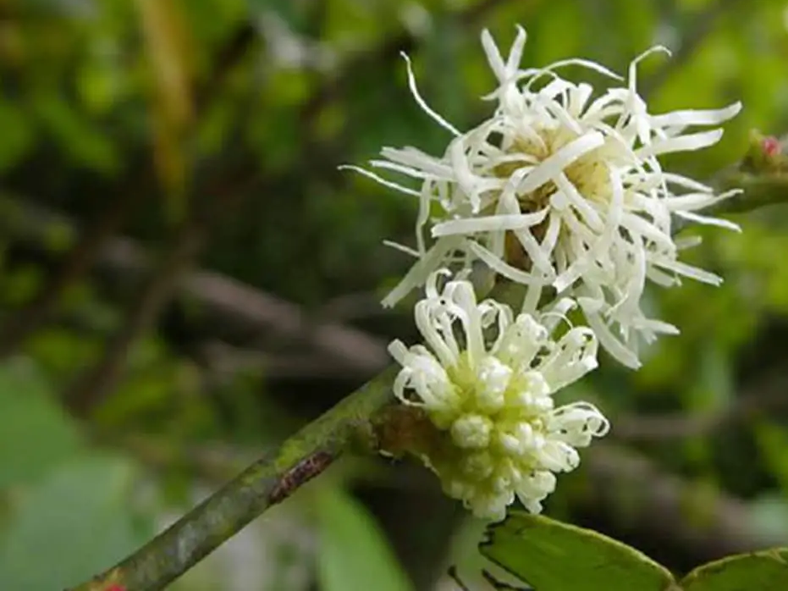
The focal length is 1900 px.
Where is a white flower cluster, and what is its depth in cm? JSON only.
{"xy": [548, 243], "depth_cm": 13.5}
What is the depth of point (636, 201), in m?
0.141
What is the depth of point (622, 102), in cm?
14.5
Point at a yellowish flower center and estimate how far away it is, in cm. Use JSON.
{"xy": [575, 173], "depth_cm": 14.2}
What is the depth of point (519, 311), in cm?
13.7
